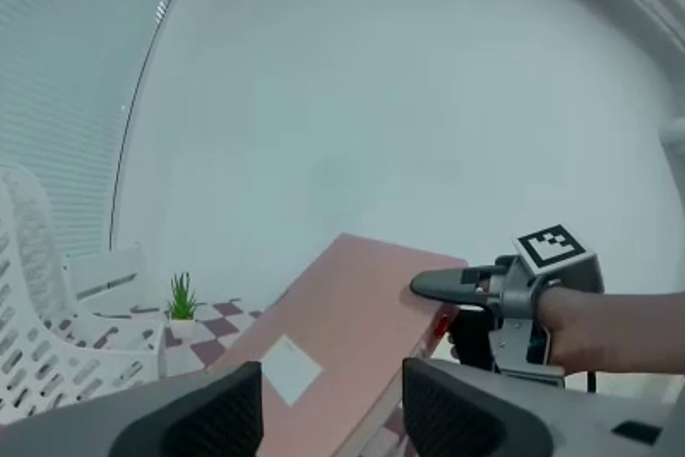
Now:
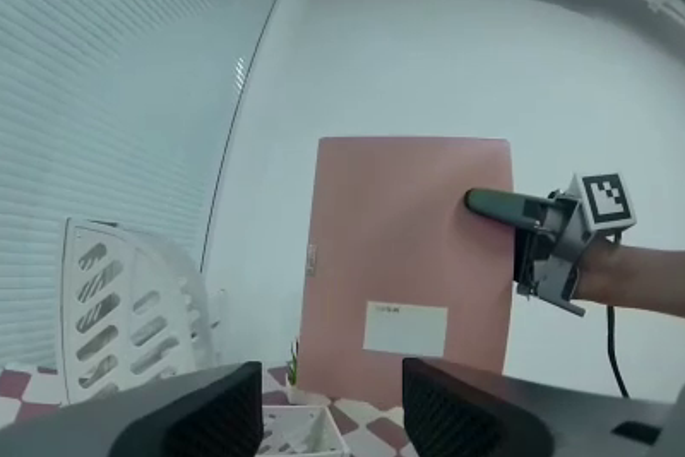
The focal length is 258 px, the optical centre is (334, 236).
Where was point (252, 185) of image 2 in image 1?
[168, 132]
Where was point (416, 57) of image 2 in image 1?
[344, 4]
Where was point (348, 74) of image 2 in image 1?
[272, 20]
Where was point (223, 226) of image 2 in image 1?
[135, 173]
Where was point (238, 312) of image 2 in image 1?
[159, 261]
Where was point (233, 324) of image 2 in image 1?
[155, 273]
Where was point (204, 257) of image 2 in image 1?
[116, 204]
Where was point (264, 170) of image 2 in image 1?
[182, 117]
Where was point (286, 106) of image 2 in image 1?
[207, 52]
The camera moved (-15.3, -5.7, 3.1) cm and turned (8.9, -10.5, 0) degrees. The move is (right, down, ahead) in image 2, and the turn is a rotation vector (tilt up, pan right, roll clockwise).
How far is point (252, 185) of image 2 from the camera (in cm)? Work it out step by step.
Same point in image 1: (168, 132)
Lens distortion: too large to triangulate
Depth ≈ 102.4 cm
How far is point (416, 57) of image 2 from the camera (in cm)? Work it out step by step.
Same point in image 1: (344, 4)
Lens distortion: too large to triangulate
Depth ≈ 101.2 cm
